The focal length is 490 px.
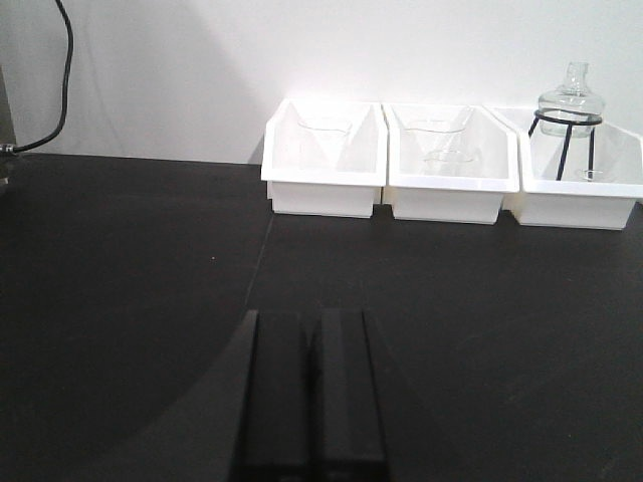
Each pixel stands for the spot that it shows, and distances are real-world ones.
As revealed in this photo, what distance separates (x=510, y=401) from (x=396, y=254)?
224 mm

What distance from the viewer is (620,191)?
23.25 inches

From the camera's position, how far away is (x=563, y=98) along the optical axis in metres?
0.623

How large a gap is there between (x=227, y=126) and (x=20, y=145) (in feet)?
1.170

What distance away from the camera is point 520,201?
0.630 meters

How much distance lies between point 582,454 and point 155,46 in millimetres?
743

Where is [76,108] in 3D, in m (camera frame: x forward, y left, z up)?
(0.824, 0.379, 0.184)

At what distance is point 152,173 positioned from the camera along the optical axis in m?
0.786

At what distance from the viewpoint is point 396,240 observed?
0.588 metres

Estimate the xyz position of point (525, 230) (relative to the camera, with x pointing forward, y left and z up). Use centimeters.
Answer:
(62.3, -27.1, -1.2)

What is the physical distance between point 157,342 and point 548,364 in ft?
1.014

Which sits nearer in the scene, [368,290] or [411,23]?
[368,290]

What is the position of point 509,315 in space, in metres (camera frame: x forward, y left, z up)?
(0.452, -0.182, -0.086)

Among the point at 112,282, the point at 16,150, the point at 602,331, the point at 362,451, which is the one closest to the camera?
the point at 362,451

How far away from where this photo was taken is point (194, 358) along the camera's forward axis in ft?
1.265

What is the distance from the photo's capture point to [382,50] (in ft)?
2.491

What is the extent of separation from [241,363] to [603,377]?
38.2 centimetres

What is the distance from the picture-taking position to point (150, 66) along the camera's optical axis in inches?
31.05

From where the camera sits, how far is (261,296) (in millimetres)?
468

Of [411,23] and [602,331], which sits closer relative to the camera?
[602,331]

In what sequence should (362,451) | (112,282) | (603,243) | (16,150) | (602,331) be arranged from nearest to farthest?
(362,451) → (602,331) → (112,282) → (603,243) → (16,150)

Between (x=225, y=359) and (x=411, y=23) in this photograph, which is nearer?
(x=225, y=359)

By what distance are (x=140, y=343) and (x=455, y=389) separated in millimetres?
245
